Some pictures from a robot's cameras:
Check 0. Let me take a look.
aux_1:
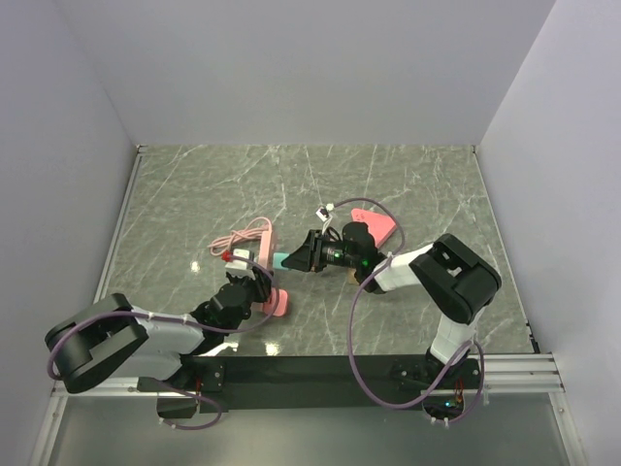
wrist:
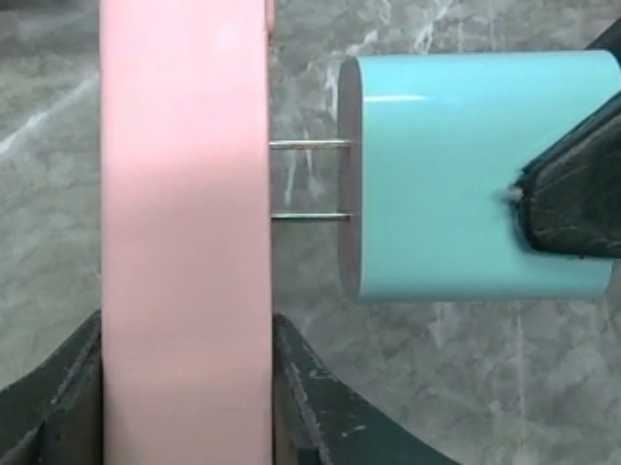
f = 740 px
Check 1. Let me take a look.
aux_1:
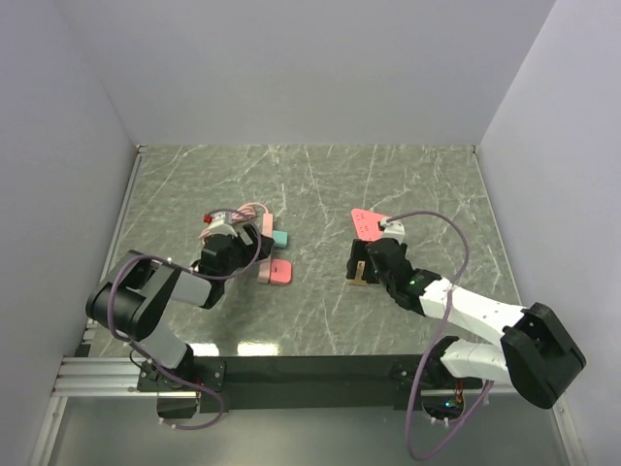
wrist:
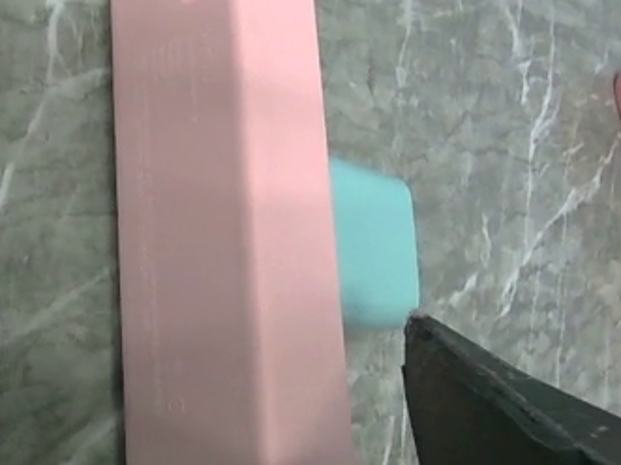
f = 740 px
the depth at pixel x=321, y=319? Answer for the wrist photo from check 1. ~15.2 centimeters
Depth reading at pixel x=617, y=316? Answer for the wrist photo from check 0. ~26.4 centimeters
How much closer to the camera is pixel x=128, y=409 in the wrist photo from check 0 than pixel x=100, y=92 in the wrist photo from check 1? 6.8 centimeters
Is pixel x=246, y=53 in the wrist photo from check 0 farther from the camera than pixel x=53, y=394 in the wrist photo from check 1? nope
